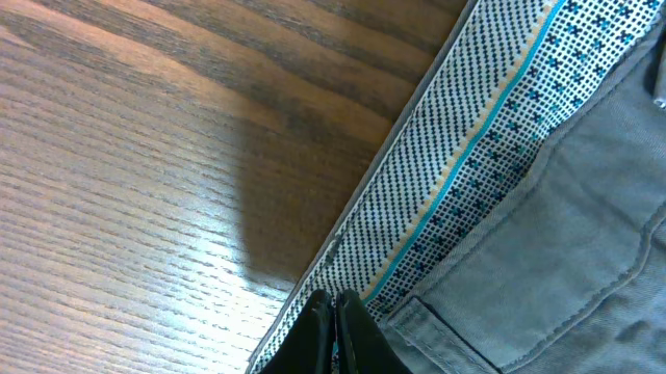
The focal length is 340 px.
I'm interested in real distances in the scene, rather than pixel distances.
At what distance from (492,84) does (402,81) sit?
2.6cm

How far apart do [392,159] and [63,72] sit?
101 millimetres

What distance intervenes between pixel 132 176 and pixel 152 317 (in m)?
0.05

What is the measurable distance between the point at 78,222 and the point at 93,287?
2.3cm

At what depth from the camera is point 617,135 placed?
10.5 centimetres

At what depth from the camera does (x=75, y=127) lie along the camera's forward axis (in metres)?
0.10

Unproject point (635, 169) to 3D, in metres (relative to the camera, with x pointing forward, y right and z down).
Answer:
(0.108, 0.097, -0.006)

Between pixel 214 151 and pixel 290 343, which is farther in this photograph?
pixel 214 151

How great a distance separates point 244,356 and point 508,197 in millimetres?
107

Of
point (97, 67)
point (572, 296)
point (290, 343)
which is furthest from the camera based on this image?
point (572, 296)

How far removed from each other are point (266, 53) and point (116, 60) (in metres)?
0.04

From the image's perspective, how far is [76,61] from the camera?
0.320 feet

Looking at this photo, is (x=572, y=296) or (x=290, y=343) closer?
(x=290, y=343)

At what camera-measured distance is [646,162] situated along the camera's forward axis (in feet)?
0.35

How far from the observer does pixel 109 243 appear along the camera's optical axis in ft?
0.36

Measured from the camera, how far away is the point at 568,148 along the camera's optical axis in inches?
4.18

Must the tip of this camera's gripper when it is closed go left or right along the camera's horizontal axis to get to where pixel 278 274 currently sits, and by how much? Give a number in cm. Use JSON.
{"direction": "left", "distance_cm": 1.8}

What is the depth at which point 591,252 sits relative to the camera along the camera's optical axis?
11.4 cm

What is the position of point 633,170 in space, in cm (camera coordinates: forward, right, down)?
(10.8, 9.6, -0.5)

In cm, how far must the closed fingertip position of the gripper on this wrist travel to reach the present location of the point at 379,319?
3.0

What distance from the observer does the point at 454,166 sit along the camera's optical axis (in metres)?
0.10

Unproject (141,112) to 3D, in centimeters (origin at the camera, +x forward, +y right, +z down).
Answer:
(10.1, -5.9, -2.3)

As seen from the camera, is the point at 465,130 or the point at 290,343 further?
the point at 465,130

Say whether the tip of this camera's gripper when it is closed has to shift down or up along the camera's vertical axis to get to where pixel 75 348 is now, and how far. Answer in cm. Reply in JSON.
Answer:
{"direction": "down", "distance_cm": 2.3}

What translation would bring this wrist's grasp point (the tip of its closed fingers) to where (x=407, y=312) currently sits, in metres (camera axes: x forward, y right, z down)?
(0.022, 0.026, 0.010)

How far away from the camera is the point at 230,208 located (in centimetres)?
10.8

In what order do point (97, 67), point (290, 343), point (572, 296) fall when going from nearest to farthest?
point (290, 343) → point (97, 67) → point (572, 296)
